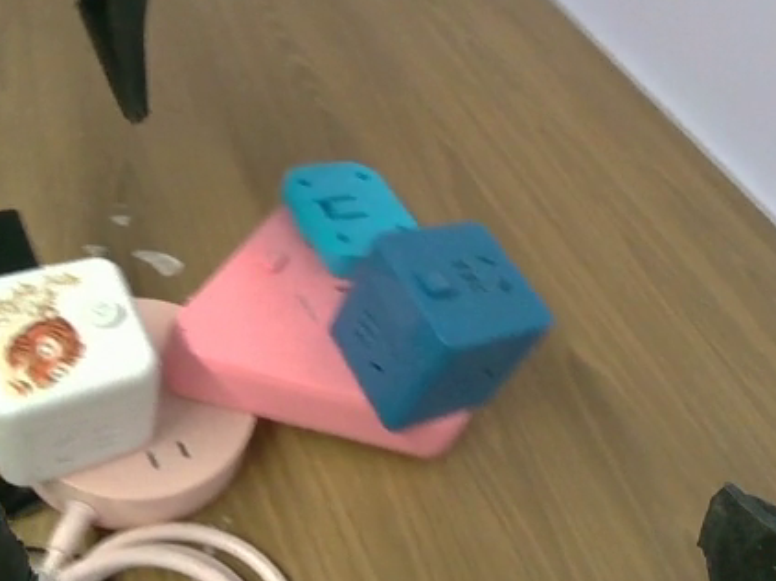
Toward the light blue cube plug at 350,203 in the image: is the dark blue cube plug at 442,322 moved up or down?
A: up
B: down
A: up
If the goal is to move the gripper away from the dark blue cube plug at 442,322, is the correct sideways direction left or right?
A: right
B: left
B: left
